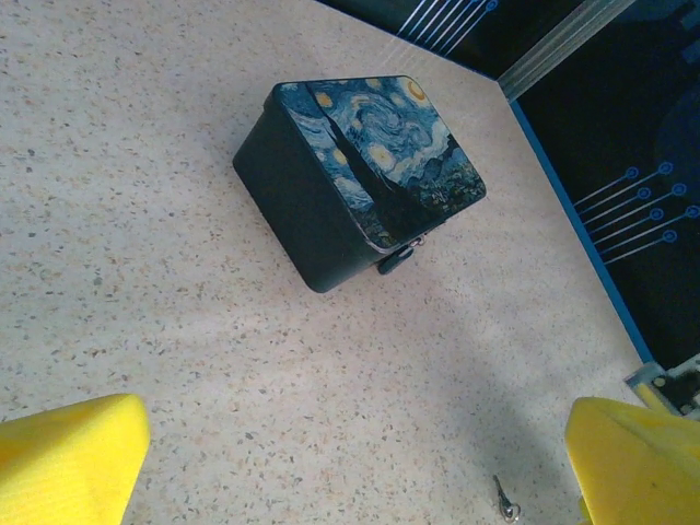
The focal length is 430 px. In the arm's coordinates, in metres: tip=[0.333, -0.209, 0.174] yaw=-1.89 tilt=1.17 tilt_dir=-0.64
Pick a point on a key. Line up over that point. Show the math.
Key: pixel (505, 504)
Spot straight below the gripper: (158, 486)
Offset right in the image ~ 0.256 m
Offset up in the image ~ 0.004 m
Image right, in the arm's axes = (cos(yaw), sin(yaw)) = (cos(-1.89), sin(-1.89)) = (-0.314, -0.949)
Image up, in the arm's axes = (-sin(yaw), cos(yaw)) = (0.949, -0.314)
Move = offset right * image right + offset up * image up = 0.256 * (-0.314, -0.949) + 0.004 * (0.949, -0.314) = (-0.077, -0.244) m
Target = tip + move = (0.333, -0.209) + (-0.077, -0.244) = (0.256, -0.453) m
Distance to move = sqrt((-0.077)**2 + (-0.244)**2) = 0.256 m
Already lined up (within 0.02 m)? 0.256 >= 0.02, so no
